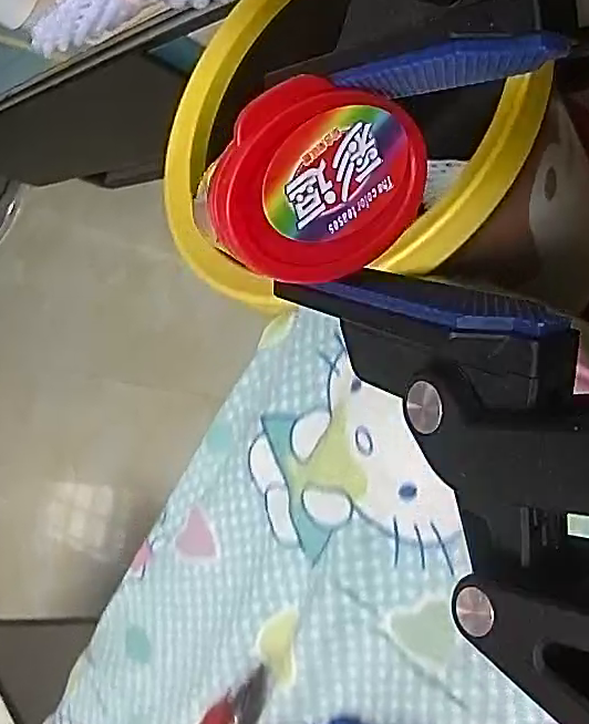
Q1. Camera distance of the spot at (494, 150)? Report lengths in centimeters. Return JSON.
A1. {"answer_cm": 28.3}

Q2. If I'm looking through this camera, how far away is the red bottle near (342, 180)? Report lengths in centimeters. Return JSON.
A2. {"answer_cm": 9.9}

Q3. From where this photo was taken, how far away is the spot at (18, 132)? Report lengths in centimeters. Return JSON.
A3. {"answer_cm": 101.3}

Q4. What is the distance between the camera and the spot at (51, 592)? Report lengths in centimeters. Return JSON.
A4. {"answer_cm": 130.8}

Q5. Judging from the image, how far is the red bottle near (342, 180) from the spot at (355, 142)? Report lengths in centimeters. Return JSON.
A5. {"answer_cm": 0.6}

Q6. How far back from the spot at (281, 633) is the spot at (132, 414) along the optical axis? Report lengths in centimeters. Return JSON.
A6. {"answer_cm": 97.3}

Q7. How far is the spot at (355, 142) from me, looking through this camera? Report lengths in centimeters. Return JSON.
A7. {"answer_cm": 9.8}

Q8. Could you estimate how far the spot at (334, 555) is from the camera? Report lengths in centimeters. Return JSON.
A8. {"answer_cm": 26.2}

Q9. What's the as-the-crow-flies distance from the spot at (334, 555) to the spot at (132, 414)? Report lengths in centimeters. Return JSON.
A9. {"answer_cm": 103.7}

